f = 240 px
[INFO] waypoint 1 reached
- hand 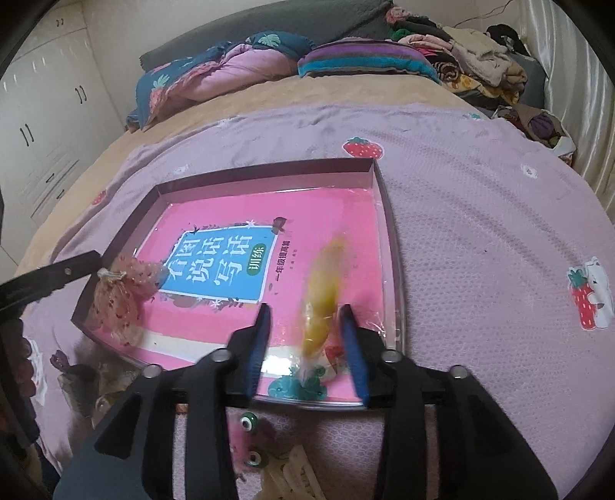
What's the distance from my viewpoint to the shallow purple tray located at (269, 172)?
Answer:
260 millimeters
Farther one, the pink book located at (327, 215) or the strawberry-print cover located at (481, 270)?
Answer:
The pink book
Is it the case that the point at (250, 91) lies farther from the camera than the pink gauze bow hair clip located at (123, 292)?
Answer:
Yes
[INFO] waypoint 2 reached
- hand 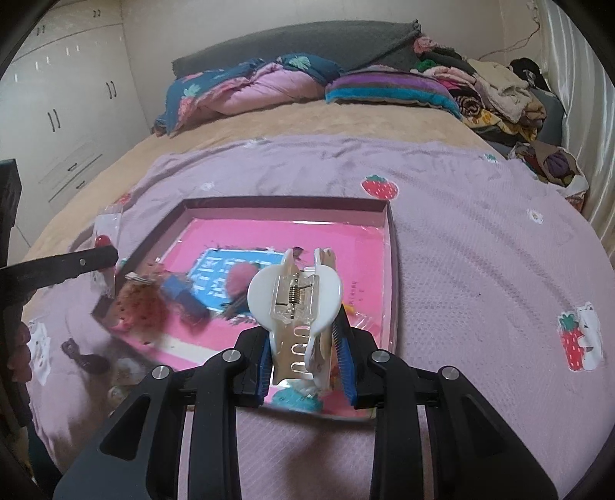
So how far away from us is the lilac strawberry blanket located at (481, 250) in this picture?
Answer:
218 millimeters
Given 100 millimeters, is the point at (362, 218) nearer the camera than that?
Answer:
No
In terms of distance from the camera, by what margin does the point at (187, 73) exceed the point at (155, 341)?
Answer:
1300 millimeters
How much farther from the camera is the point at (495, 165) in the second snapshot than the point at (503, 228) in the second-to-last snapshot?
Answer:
186 millimeters
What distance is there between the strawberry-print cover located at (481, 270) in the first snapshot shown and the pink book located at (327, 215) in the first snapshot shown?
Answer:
155 millimeters
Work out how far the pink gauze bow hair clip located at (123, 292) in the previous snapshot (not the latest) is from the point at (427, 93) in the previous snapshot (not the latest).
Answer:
838 millimeters
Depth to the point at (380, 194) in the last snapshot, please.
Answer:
321 millimeters
